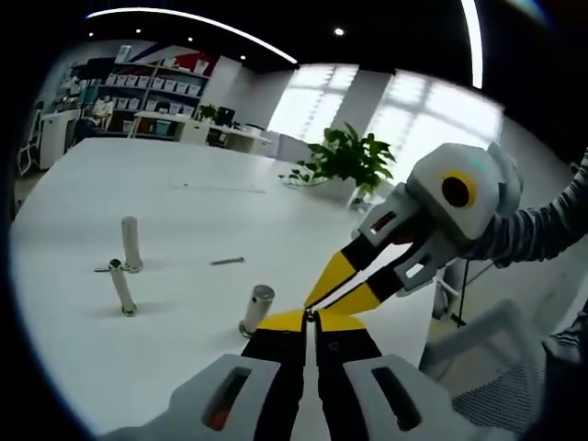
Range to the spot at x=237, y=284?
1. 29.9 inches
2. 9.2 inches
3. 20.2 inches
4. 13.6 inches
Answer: 2. 9.2 inches
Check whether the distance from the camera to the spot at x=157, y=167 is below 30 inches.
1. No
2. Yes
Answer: 2. Yes
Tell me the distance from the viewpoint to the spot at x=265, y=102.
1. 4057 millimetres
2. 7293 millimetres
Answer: 1. 4057 millimetres
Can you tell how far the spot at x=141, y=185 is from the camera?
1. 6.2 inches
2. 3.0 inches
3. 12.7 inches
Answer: 3. 12.7 inches
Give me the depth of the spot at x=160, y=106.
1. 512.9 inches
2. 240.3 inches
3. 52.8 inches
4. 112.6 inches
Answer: 4. 112.6 inches
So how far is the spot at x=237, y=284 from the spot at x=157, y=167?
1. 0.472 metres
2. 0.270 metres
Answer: 1. 0.472 metres
